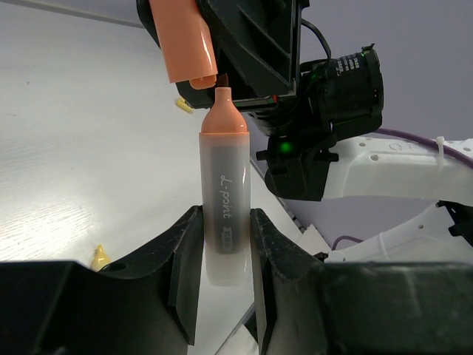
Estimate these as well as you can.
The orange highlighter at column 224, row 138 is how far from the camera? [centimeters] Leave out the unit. 13.2
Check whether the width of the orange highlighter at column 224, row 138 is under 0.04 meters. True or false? true
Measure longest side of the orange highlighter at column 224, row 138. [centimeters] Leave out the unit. 9.7
